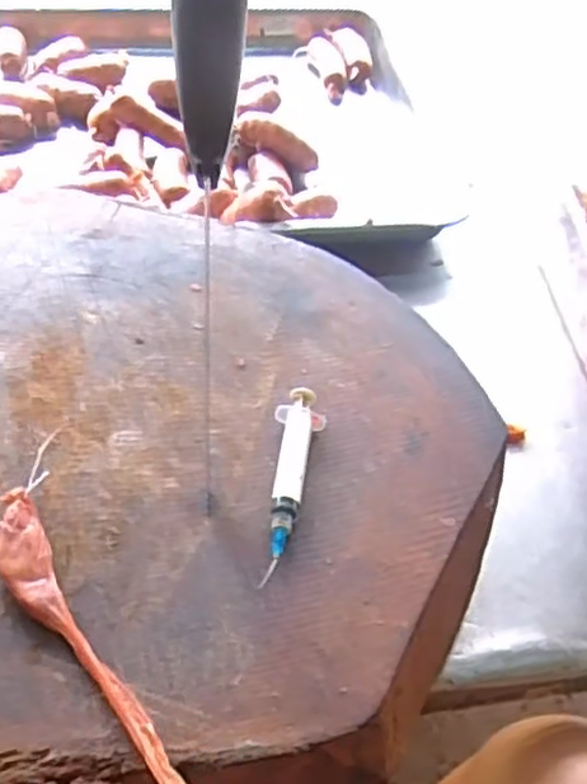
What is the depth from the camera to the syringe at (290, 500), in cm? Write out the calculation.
Opposite edges: (291, 390), (273, 574)
Real size across the line of sight ≈ 9.0 cm
Apparent size = √((291 - 273)² + (574 - 390)²) = 185 px
Focal length ≈ 800 px
Distance = focal length · real size / apparent size = 800 · 9.0 / 185 = 38.9 cm
